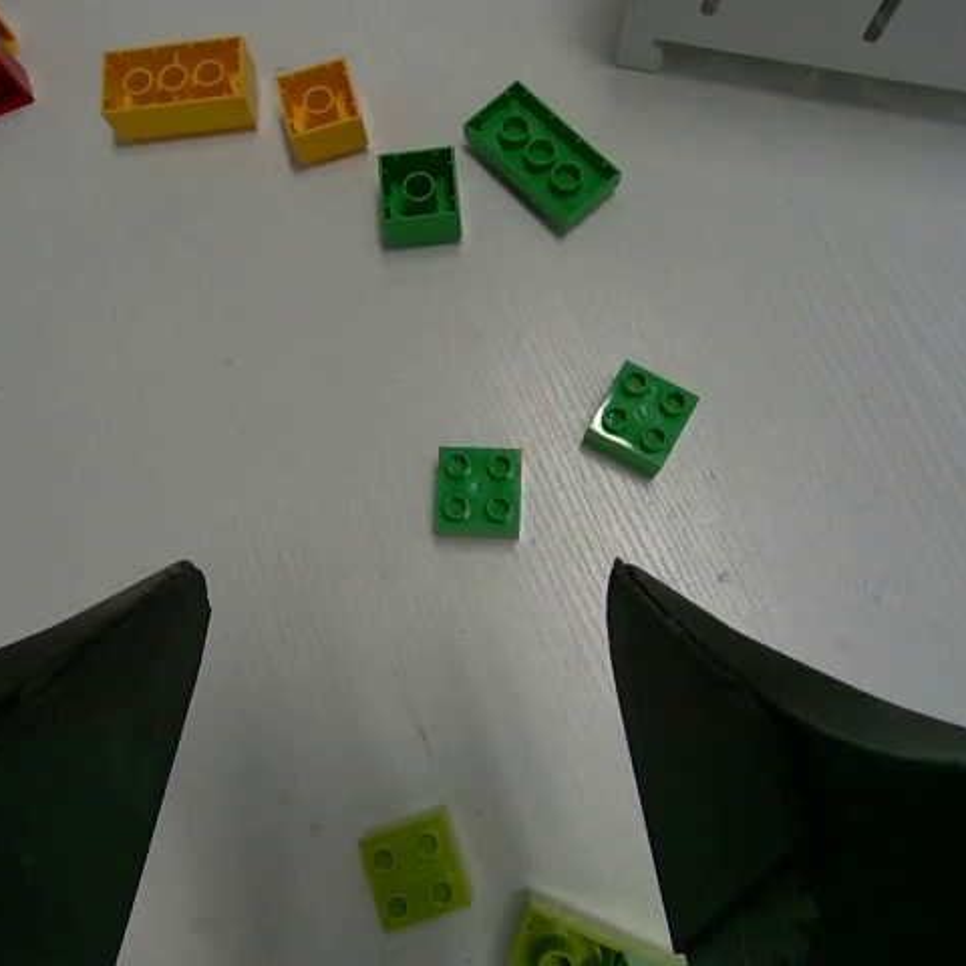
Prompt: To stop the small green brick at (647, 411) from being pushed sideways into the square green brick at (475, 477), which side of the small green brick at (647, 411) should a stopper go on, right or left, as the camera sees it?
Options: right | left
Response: left

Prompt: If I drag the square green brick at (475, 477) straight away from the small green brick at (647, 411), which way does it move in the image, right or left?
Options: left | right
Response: left

